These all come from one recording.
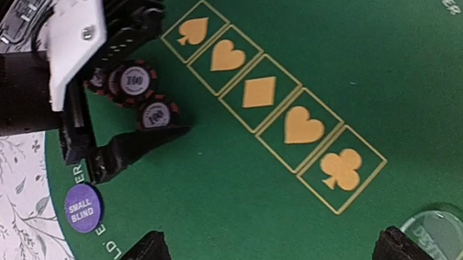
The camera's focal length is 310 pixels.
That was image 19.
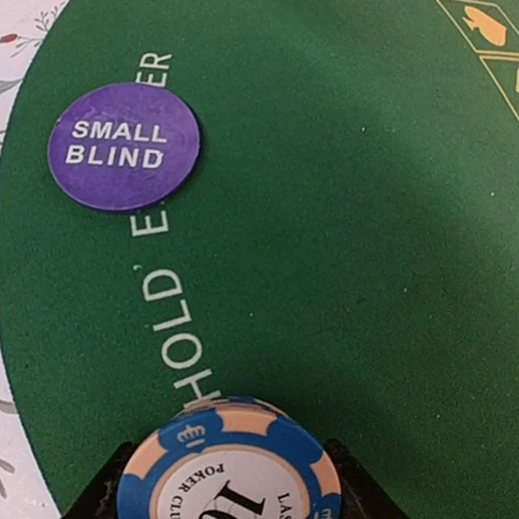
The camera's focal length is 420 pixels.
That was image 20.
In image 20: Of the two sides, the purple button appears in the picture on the left.
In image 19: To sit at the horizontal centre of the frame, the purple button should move right.
